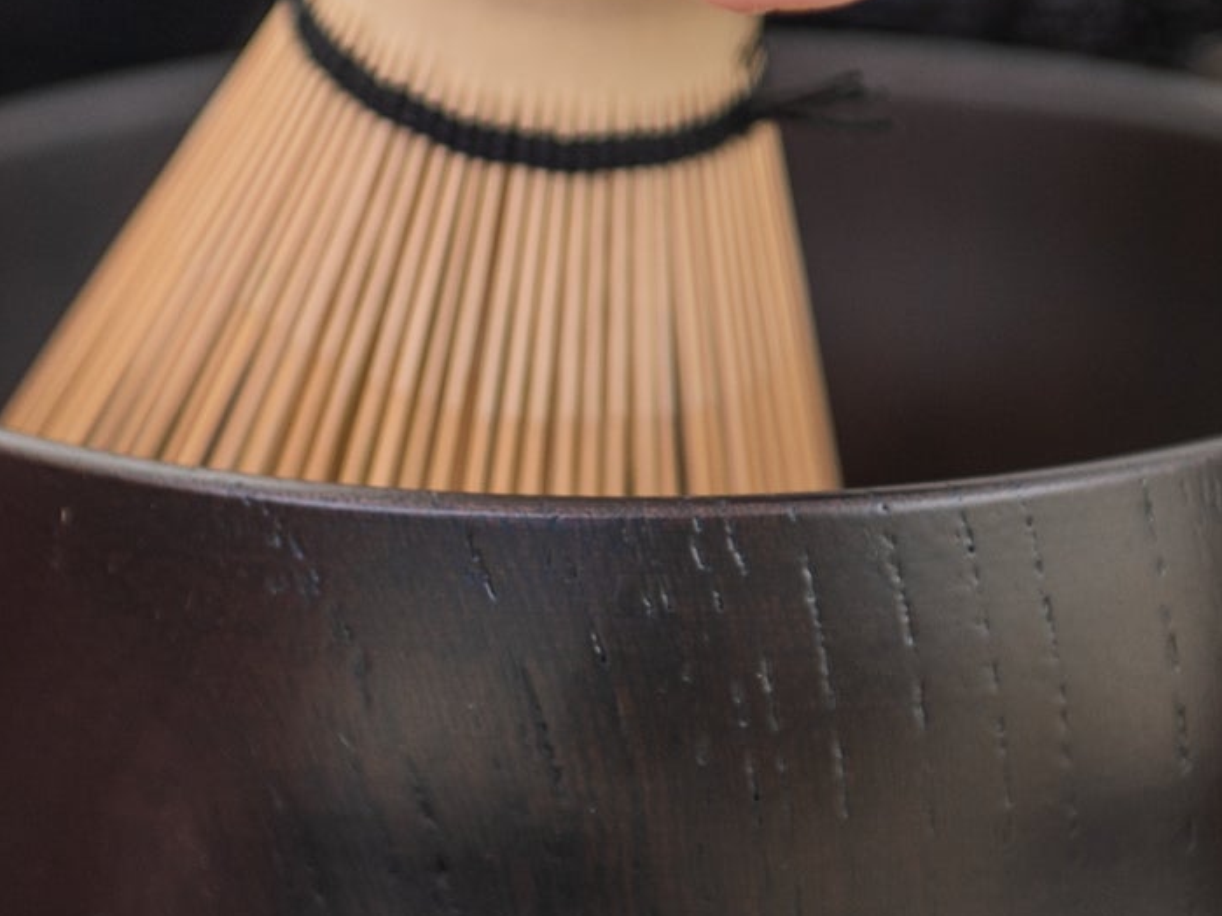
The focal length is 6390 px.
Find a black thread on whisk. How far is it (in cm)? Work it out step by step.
Pixel: (521, 137)
Edges: (305, 60), (770, 119)
Size in pixels = sqrt((770 - 305)**2 + (119 - 60)**2) = 469 px
True size ~ 3.2 cm
Distance = focal length * true size / size in pixels = 6390 * 3.2 / 469 = 43.6 cm
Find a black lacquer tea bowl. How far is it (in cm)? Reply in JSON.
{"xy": [675, 791], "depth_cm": 40.2}
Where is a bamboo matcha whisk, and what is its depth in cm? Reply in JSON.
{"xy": [504, 18], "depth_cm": 43.6}
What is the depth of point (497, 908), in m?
0.40
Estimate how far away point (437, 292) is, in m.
0.44
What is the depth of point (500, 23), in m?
0.44
